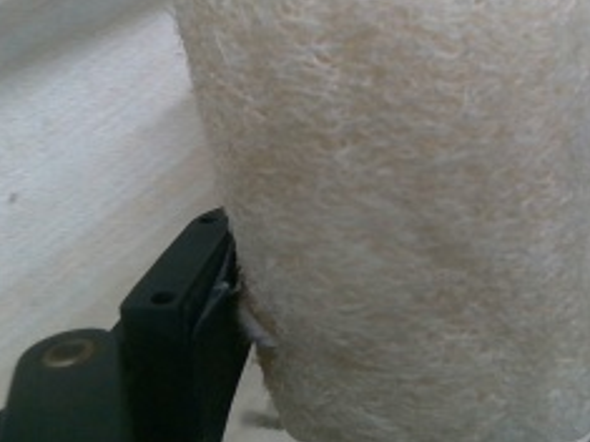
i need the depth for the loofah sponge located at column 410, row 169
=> 53 millimetres.
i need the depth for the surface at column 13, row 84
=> 129 millimetres.
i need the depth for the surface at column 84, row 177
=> 133 millimetres.
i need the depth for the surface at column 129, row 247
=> 136 millimetres.
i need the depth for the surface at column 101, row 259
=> 135 millimetres.
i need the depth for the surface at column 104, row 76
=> 133 millimetres.
